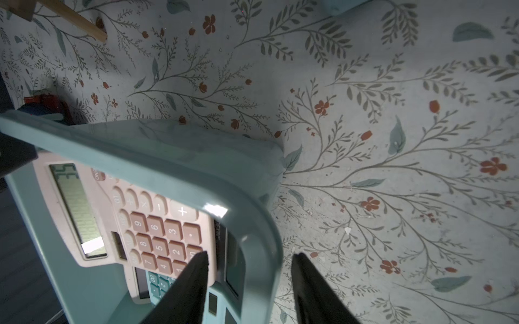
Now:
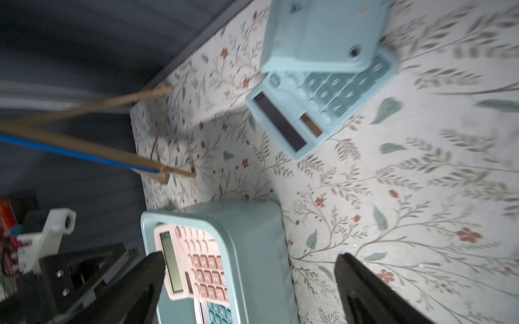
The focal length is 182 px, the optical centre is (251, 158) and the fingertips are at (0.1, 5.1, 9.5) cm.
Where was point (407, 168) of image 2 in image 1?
[475, 69]
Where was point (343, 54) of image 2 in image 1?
out of view
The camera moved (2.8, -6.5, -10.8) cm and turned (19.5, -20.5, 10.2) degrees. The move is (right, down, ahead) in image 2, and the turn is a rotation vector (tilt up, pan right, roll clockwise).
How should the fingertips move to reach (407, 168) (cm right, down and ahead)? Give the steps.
Match in image 1: (475, 69)
Lens distortion: small
Without the rotation = (475, 69) rotated by (-19.5, 20.5, -10.2) degrees = (645, 38)
Shift in x = 645 - 407 = 238 px
Pixels from centre = 645 - 251 = 394 px
Depth = (focal length * move right - pixels from centre * move ahead) / shift = (182 * 2.8 - 394 * (-10.8)) / 238 = (509.6 - (-4255.2)) / 238 = 4764.8 / 238 = 20.0 cm
Right of the camera = (x - centre x) * depth / focal length = (407 - 251) * 20.0 / 182 = 17.1 cm
Down from the camera = (y - centre y) * depth / focal length = (168 - 158) * 20.0 / 182 = 1.1 cm
Offset = (right, down, depth) - fingertips = (17.1, 1.1, 20.0) - (0.1, 5.1, 9.5) = (17.0, -4.0, 10.5) cm
Is that point where the fingertips would close? no
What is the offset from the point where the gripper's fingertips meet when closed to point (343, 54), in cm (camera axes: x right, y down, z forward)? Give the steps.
Match in image 1: out of view, so can't triangulate
Estimated depth ~ 19.3 cm
Right of the camera ~ 9.8 cm
Down from the camera ~ -10.3 cm
Offset = (right, down, depth) - fingertips = (9.8, -10.3, 19.3) - (0.1, 5.1, 9.5) = (9.7, -15.4, 9.8) cm
Is that point where the fingertips would close? no
